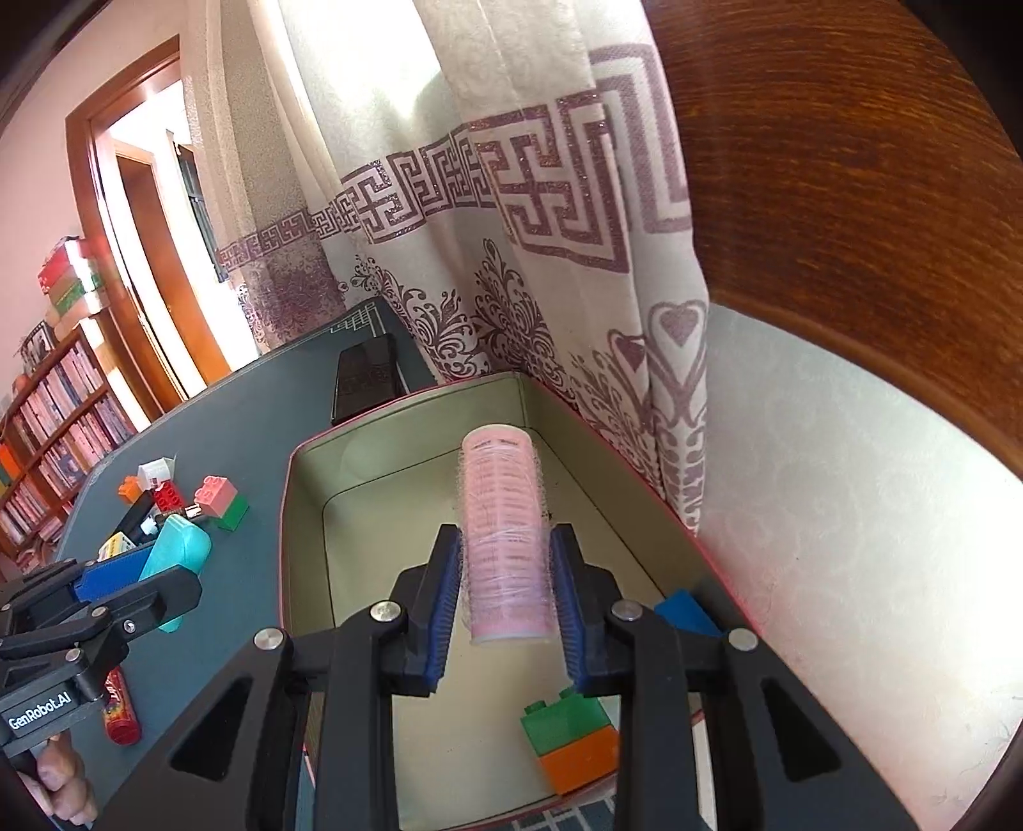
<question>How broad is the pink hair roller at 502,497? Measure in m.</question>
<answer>0.025 m.</answer>
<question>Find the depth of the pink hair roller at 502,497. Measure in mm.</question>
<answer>116 mm.</answer>
